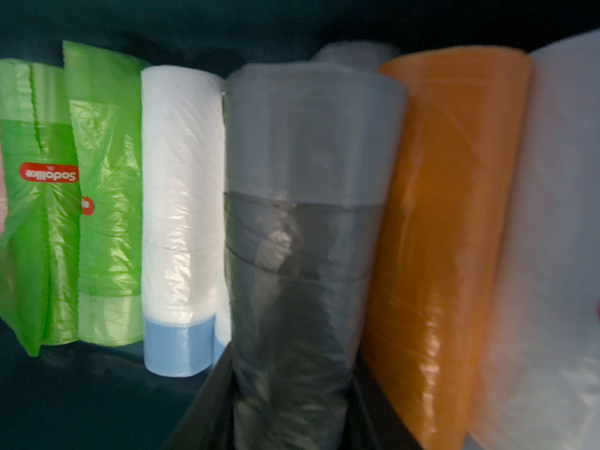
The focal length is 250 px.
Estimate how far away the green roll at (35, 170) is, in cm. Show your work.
Physical size ≈ 14.5 cm
Opposite edges: (34, 356), (36, 63)
Size in pixels = √((36 - 34)² + (356 - 63)²) = 293 px
Depth = focal length · physical size / size in pixels = 250 · 14.5 / 293 = 12.4 cm
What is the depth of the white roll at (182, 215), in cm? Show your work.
Physical size ≈ 14.7 cm
Opposite edges: (182, 67), (183, 376)
Size in pixels = √((183 - 182)² + (376 - 67)²) = 309 px
Depth = focal length · physical size / size in pixels = 250 · 14.7 / 309 = 11.9 cm
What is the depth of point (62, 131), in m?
0.130
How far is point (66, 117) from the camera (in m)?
0.129
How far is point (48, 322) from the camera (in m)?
0.146
